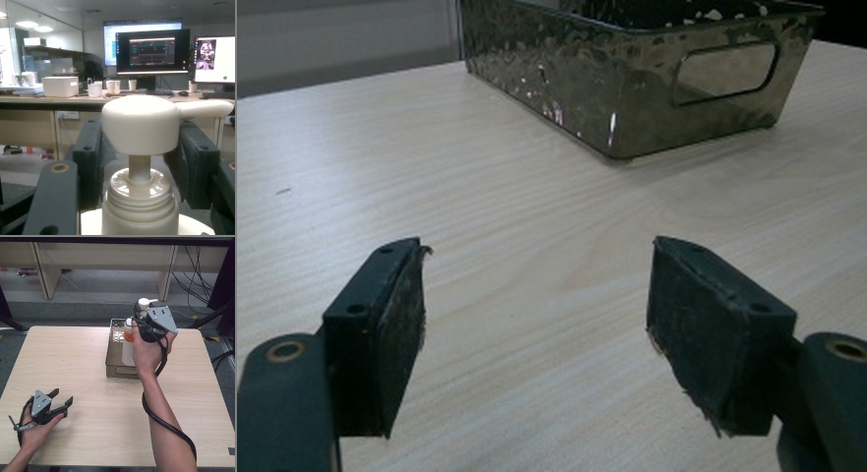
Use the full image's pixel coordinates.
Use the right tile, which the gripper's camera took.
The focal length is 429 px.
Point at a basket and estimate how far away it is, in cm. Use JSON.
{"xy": [635, 89], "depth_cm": 24.9}
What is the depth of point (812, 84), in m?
0.419
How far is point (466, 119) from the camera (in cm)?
34.0
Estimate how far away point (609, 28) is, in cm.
23.7
